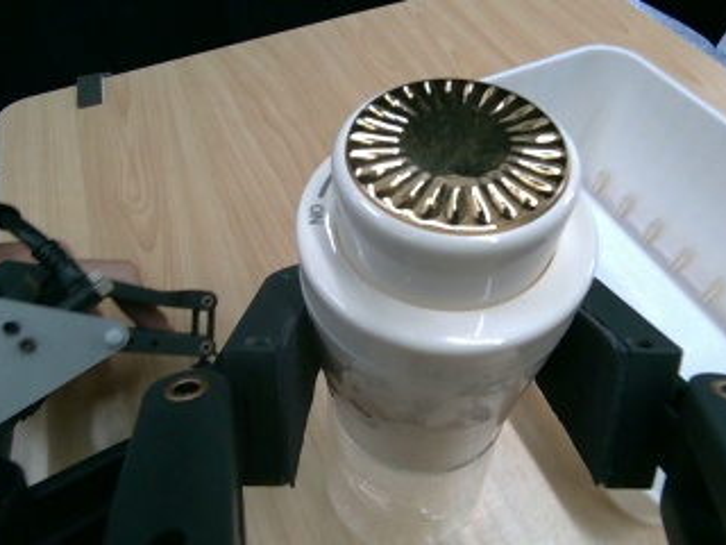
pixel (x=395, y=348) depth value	65 millimetres.
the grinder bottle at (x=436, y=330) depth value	64 millimetres.
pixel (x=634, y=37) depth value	455 millimetres.
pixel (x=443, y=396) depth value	72 millimetres.
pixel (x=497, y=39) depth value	462 millimetres.
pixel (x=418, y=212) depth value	58 millimetres.
